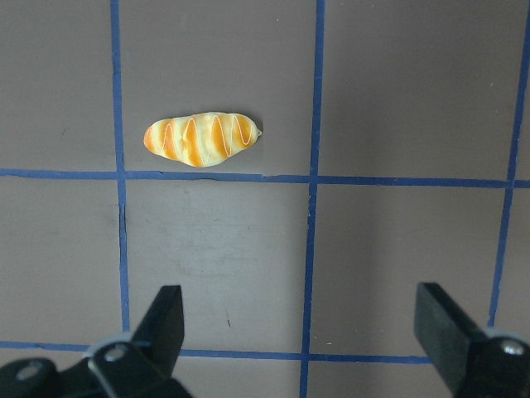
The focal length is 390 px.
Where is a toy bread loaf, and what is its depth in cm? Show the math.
Position in the image: (201, 140)
Edges: (149, 149), (259, 130)
Apparent span = sqrt((259 - 149)**2 + (149 - 130)**2) = 112 px
Physical span ~ 13.2 cm
Distance from the camera = focal length * physical span / apparent span = 390 * 13.2 / 112 = 46.0 cm
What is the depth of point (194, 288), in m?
0.509
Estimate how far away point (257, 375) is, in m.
0.528
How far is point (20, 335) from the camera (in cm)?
52.7
